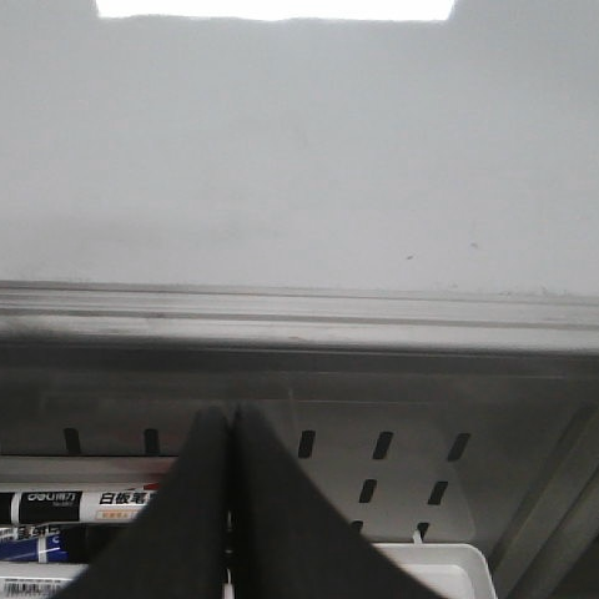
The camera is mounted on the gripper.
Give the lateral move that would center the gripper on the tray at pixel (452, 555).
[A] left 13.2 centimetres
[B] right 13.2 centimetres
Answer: B
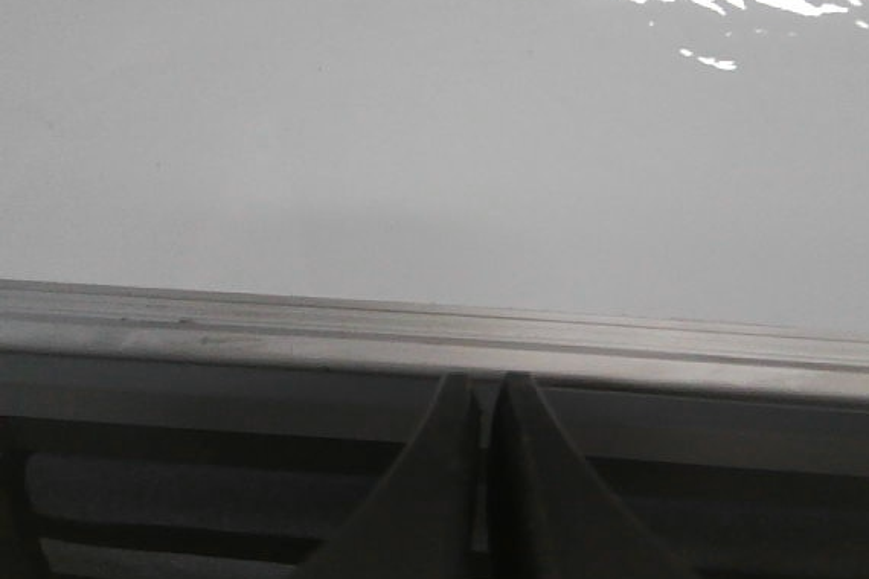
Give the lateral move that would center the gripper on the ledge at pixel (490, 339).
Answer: Right 0.2 centimetres
